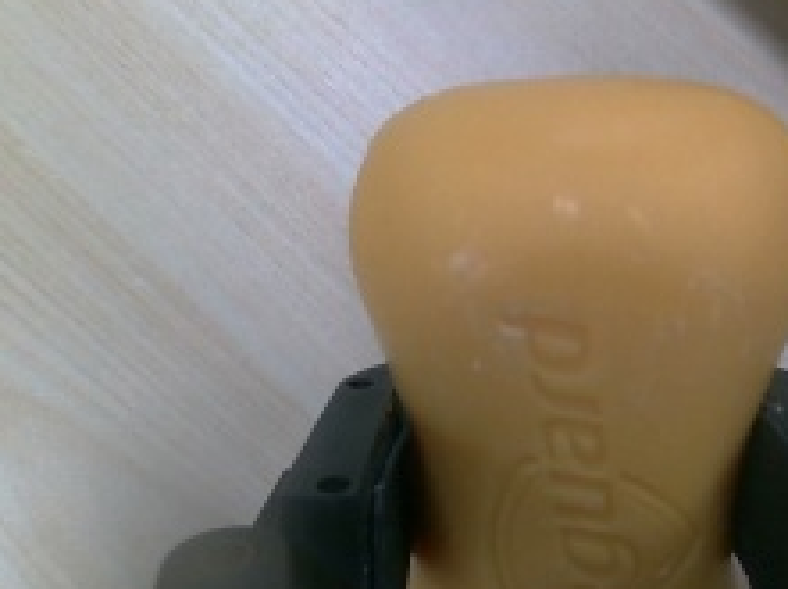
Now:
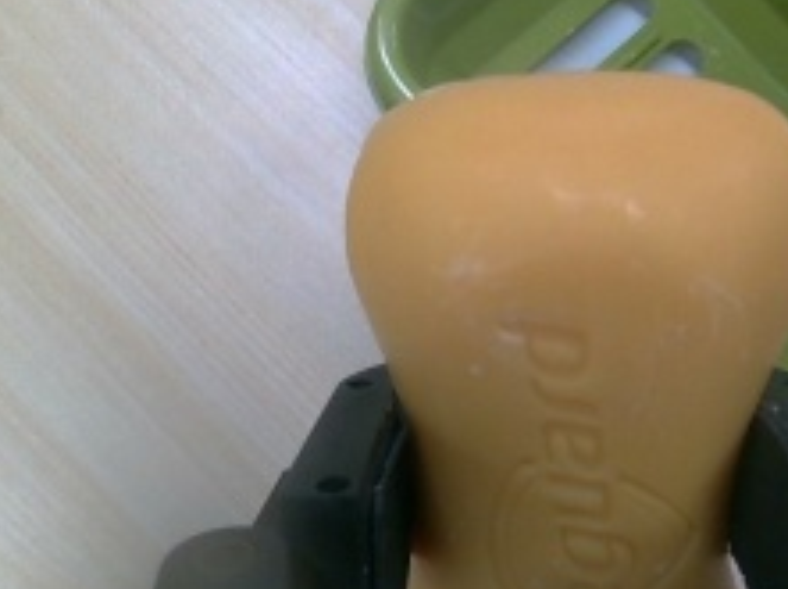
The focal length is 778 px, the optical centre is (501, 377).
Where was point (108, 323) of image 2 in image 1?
[230, 117]
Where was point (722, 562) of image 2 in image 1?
on the gripper
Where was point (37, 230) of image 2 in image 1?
out of view
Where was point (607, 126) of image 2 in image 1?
moved
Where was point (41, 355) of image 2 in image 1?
[140, 167]
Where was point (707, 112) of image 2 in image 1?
moved
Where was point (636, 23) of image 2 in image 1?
out of view
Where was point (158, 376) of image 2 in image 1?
[305, 188]
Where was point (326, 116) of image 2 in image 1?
out of view
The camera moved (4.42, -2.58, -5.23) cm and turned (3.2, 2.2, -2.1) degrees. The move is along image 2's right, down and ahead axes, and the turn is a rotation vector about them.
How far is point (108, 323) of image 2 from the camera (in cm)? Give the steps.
Same point in image 1: (230, 117)
Lens distortion: small
Corrected for the turn = (230, 117) rotated by (-3.2, -2.2, 2.1) degrees = (210, 151)
Disparity in y = 151 - 323 = -172 px
Pixels from centre = 151 - 377 = -226 px
Depth = (focal length × move down - pixels from centre × move ahead) / disparity = (778 × (-2.58) - (-226) × (-5.23)) / (-172) = (-2007.24 - 1181.98) / (-172) = -3189.22 / (-172) = 18.5 cm
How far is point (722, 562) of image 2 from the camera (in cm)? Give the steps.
Same point in image 1: it moves with the camera, so can't triangulate
Depth by eye ≈ 9.1 cm
